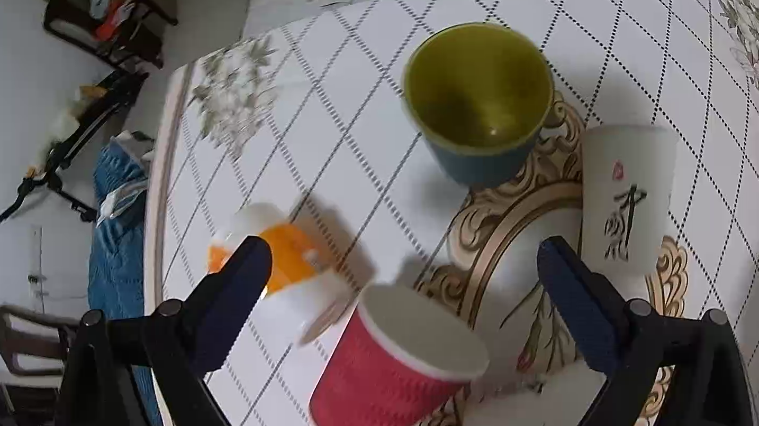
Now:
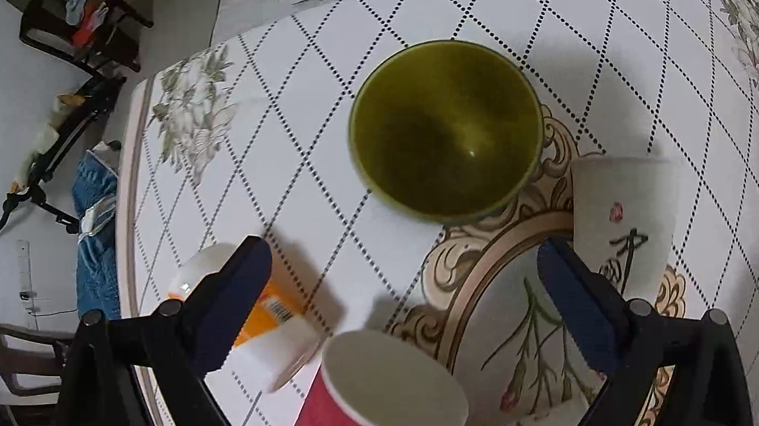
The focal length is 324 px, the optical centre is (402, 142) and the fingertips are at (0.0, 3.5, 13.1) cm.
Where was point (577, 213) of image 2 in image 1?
[586, 184]
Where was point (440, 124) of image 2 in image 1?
[471, 95]
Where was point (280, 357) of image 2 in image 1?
[313, 308]
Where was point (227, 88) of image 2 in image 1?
[271, 72]
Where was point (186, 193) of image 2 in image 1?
[225, 166]
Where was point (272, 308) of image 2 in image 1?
[310, 260]
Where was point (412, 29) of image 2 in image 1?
[443, 25]
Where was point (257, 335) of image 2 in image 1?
[296, 281]
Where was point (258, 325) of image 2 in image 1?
[297, 272]
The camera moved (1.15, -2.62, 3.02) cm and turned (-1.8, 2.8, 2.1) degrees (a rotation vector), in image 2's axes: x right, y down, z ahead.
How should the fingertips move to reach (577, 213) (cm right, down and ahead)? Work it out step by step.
Match in image 1: (586, 184)
Lens distortion: too large to triangulate
Depth ~ 15.2 cm
Right of the camera ~ 9.4 cm
Down from the camera ~ 3.8 cm
Offset = (right, down, depth) - fingertips = (9.4, 3.8, 15.2) - (0.0, 3.5, 13.1) = (9.4, 0.3, 2.1) cm
Would closing now pinch that exact spot? no
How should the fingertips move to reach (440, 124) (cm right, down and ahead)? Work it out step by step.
Match in image 1: (471, 95)
Lens distortion: small
Without the rotation = (471, 95) rotated by (1.8, -2.8, -2.1) degrees = (453, 83)
Disparity in y = 83 - 124 = -41 px
Pixels from centre = 83 - 142 = -59 px
Depth = (focal length * move down - pixels from centre * move ahead) / disparity = (324 * (-2.62) - (-59) * 3.02) / (-41) = (-848.88 - (-178.18)) / (-41) = -670.7 / (-41) = 16.4 cm
Right of the camera = (x - centre x) * depth / focal length = (440 - 402) * 16.4 / 324 = 1.9 cm
Down from the camera = (y - centre y) * depth / focal length = (124 - 142) * 16.4 / 324 = -0.9 cm
Offset = (right, down, depth) - fingertips = (1.9, -0.9, 16.4) - (0.0, 3.5, 13.1) = (1.9, -4.4, 3.3) cm
Would closing now pinch that exact spot? no
